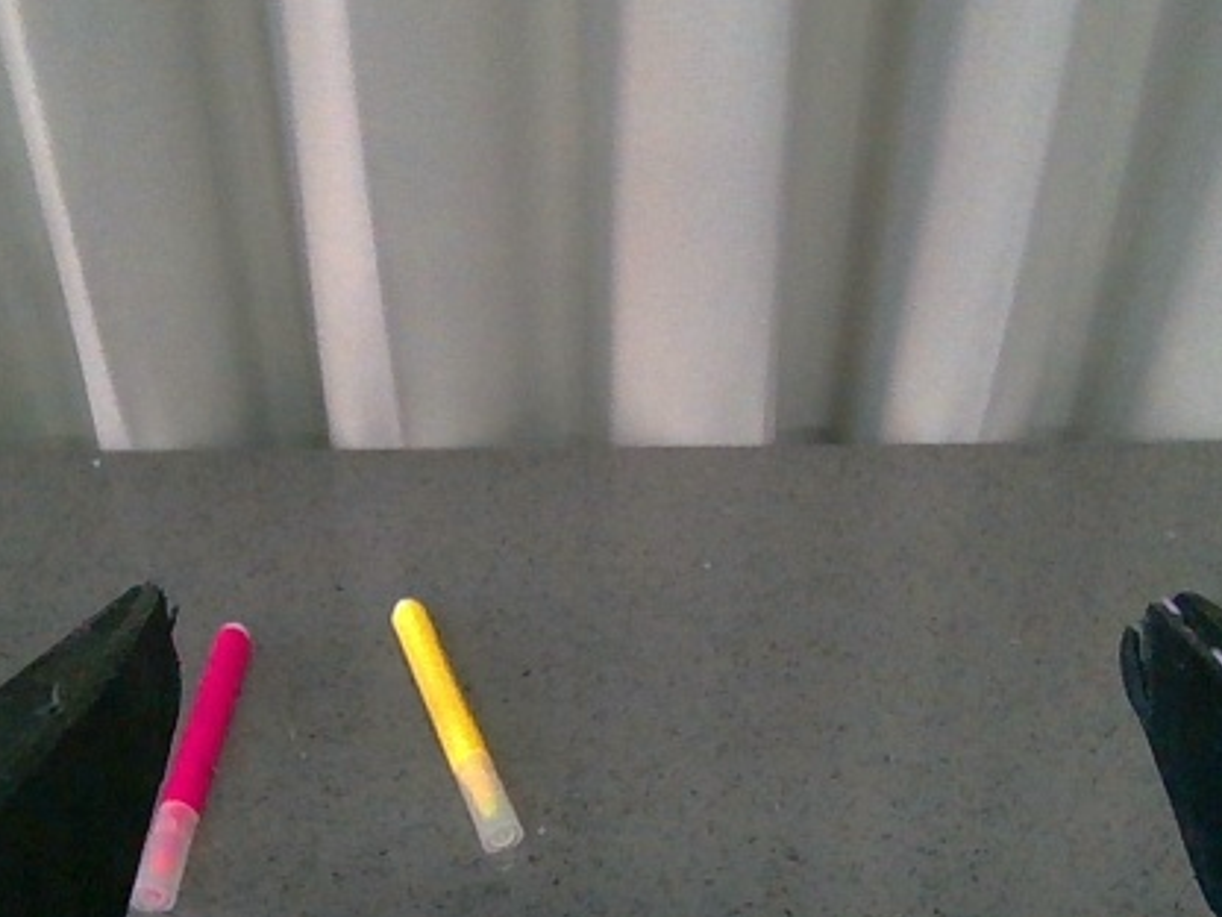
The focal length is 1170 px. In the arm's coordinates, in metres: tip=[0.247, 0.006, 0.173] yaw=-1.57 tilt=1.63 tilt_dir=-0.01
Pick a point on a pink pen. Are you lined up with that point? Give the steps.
Pink pen: at (192, 792)
Where the gripper would land if lowered straight down: below the picture
Error right in the picture ≈ -0.146 m
Error up in the picture ≈ 0.236 m
Picture right, in the arm's axes = (cos(yaw), sin(yaw)) = (cos(-1.57), sin(-1.57)) = (0.001, -1.000)
Picture up, in the arm's axes = (-sin(yaw), cos(yaw)) = (1.000, 0.001)
Move = error right · picture right + error up · picture up = -0.146 · (0.001, -1.000) + 0.236 · (1.000, 0.001) = (0.236, 0.146) m
New position = tip + move = (0.247, 0.006) + (0.236, 0.146) = (0.483, 0.152) m
Distance to move = √(0.236² + 0.146²) = 0.278 m
Lined up (within 0.02 m)? 0.278 ≥ 0.02, so no
